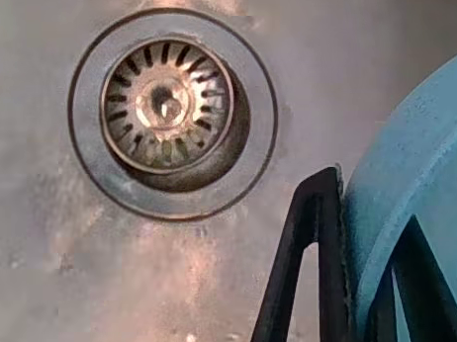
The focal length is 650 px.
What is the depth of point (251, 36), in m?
0.36
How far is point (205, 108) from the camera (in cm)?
35.8
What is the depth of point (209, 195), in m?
0.37
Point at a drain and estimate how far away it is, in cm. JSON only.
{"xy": [172, 101], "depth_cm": 35.1}
